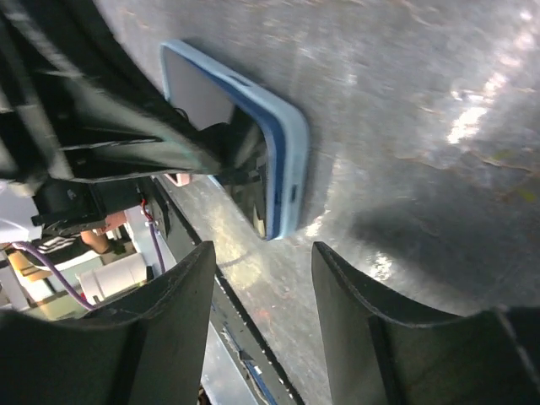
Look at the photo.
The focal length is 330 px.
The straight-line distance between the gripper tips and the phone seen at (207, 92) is 9 centimeters.
